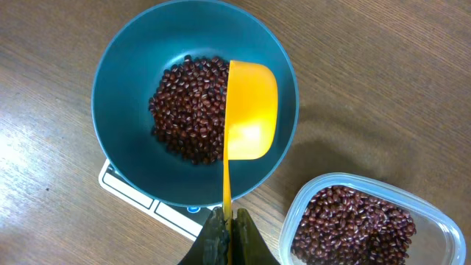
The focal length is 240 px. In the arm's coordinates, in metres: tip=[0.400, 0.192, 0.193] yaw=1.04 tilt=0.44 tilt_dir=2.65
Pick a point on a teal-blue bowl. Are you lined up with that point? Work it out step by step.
Teal-blue bowl: at (125, 96)
Spot straight below the gripper: (236, 169)
Error right in the picture ~ -0.105 m
Error up in the picture ~ 0.068 m
Picture right, in the arm's axes = (cos(yaw), sin(yaw)) = (cos(1.04), sin(1.04)) = (0.506, 0.862)
Picture up, in the arm's axes = (-sin(yaw), cos(yaw)) = (-0.862, 0.506)
Move = error right * picture right + error up * picture up = -0.105 * (0.506, 0.862) + 0.068 * (-0.862, 0.506) = (-0.112, -0.056) m
Target = tip + move = (0.400, 0.192) + (-0.112, -0.056) = (0.288, 0.136) m
Distance to move = sqrt((-0.112)**2 + (-0.056)**2) = 0.125 m
Lined up (within 0.02 m)? 0.125 >= 0.02, so no
